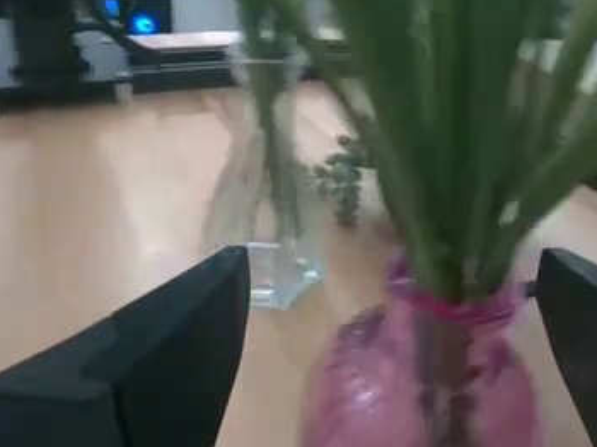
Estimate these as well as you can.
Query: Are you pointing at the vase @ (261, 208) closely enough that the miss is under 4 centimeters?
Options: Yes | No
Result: No
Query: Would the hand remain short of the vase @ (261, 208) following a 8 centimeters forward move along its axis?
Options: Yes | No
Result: Yes
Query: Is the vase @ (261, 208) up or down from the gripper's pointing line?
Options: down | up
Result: down
